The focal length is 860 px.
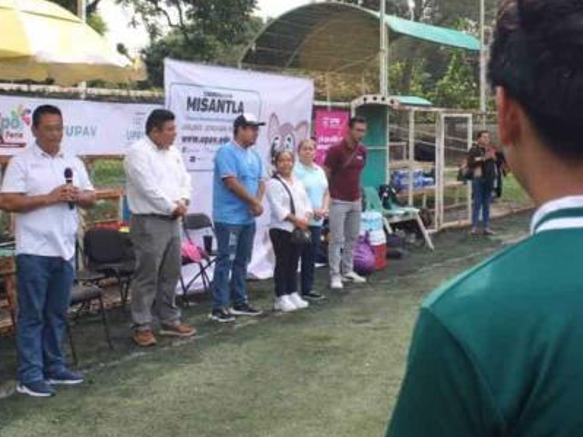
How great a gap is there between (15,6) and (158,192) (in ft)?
5.90

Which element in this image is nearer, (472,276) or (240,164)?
(472,276)

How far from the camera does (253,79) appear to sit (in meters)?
9.49

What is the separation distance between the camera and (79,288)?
21.8 feet

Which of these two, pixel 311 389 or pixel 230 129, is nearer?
pixel 311 389

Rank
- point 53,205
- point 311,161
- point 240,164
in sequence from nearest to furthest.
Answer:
point 53,205 → point 240,164 → point 311,161

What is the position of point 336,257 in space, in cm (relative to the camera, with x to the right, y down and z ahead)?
(50, 43, 953)

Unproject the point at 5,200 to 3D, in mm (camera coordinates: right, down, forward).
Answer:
(-1766, -112, 5387)

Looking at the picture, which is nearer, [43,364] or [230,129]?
[43,364]

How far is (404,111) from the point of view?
13.6 metres

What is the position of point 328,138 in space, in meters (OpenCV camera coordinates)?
(0.48, -1.05, 11.15)

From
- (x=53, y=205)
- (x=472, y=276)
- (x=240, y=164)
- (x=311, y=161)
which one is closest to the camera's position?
(x=472, y=276)

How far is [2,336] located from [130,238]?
1309 mm

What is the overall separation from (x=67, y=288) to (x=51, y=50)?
1.55 meters

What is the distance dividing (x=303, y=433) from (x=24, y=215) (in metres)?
2.21

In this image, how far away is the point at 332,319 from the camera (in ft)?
25.6

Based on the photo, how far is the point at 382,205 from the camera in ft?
39.3

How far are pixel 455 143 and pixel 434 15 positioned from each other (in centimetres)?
934

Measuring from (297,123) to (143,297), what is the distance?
399 centimetres

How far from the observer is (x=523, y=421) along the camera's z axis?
999mm

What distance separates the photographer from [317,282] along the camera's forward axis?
9.81 metres

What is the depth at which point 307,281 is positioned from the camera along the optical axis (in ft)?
29.0

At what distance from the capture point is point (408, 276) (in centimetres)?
1005
